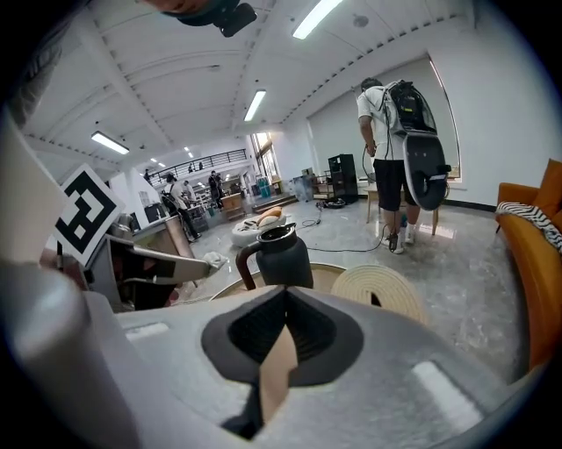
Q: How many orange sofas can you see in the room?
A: There is one orange sofa.
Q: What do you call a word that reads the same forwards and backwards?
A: It's called a palindrome.
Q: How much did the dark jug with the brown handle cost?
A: I can't tell its price from the photo.
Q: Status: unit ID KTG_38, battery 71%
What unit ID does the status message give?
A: The unit ID is KTG_38.
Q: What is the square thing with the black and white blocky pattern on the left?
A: It's a printed visual marker, the kind cameras use for tracking.
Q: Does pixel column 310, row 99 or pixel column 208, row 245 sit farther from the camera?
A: pixel column 310, row 99
